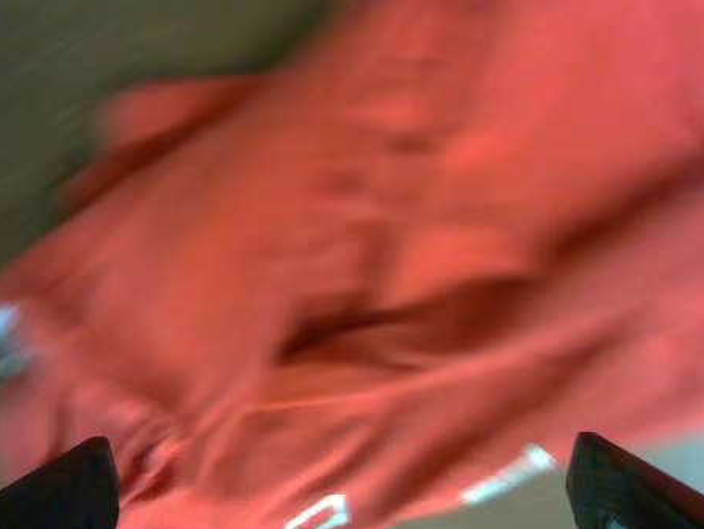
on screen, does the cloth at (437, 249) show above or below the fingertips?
The cloth at (437, 249) appears above the fingertips in the image.
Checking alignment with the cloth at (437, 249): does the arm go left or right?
It's right for the cloth at (437, 249).
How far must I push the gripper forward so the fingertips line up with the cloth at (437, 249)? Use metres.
About 0.147 meters.
